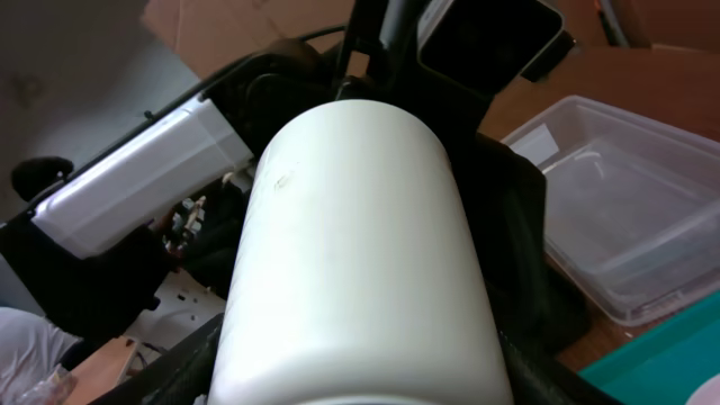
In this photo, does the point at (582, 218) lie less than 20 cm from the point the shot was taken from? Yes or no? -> No.
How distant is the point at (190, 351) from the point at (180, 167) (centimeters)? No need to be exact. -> Around 20 cm.
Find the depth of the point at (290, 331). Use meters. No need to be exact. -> I'd estimate 0.06 m.
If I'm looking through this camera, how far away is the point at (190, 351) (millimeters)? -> Close to 73 mm.
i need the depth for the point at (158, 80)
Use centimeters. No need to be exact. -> 303 cm from the camera.
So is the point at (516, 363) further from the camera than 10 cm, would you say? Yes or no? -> No.
